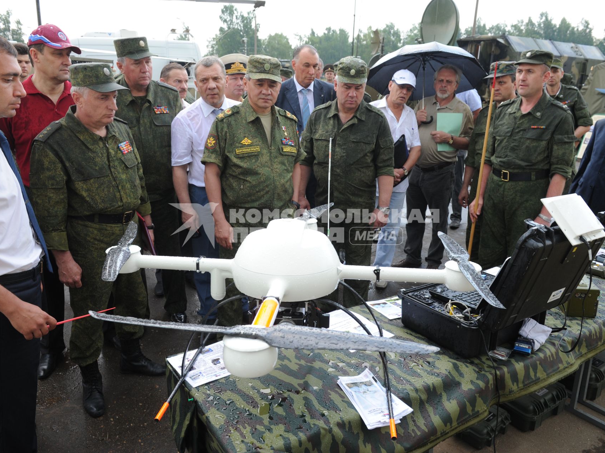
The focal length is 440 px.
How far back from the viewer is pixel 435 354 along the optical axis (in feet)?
6.64

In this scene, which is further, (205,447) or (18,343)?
(18,343)

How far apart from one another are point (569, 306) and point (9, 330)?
9.38 ft

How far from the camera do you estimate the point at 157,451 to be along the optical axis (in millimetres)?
2446

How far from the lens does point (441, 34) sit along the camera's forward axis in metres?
7.21

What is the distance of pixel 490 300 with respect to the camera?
133 cm

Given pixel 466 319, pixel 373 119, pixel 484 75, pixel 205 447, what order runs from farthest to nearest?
pixel 484 75 > pixel 373 119 > pixel 466 319 > pixel 205 447

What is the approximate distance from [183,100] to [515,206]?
3625mm

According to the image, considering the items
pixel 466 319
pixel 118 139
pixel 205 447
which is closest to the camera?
pixel 205 447

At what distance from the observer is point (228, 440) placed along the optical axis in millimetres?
1514

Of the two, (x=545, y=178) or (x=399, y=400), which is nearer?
(x=399, y=400)

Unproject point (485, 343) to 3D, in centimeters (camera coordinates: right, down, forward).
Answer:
(82, 53, 198)

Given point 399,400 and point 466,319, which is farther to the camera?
point 466,319

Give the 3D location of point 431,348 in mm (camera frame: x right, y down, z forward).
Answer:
(281, 265, 962)

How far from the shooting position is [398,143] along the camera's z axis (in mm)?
4315

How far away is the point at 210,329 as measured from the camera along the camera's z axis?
1.00 metres

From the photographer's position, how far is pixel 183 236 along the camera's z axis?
397 cm

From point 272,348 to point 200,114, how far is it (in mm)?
2973

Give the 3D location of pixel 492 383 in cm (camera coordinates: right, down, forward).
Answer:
(83, 69, 193)

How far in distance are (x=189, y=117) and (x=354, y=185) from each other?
146 cm

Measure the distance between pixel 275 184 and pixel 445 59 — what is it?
2851 millimetres

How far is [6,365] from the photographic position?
204 centimetres

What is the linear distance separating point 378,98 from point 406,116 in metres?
4.68
